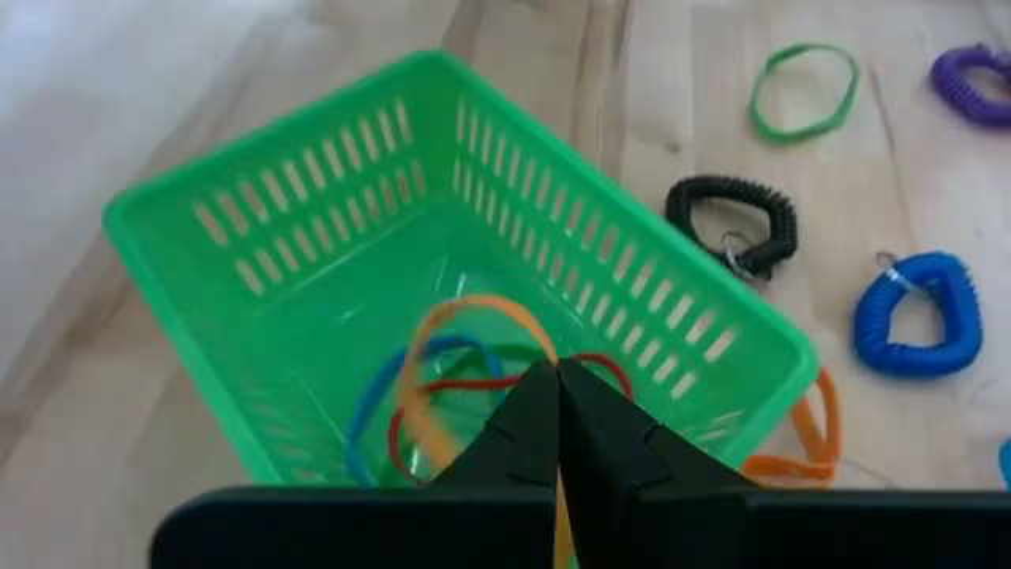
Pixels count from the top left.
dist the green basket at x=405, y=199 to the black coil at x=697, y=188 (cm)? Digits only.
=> 11.8
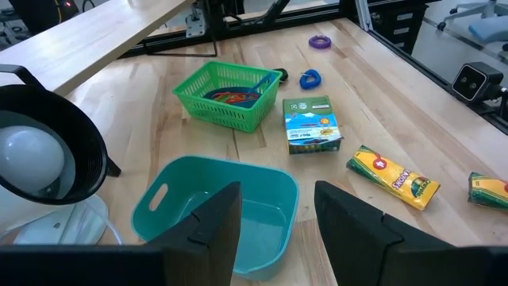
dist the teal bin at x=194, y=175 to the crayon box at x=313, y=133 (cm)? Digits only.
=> 16.5
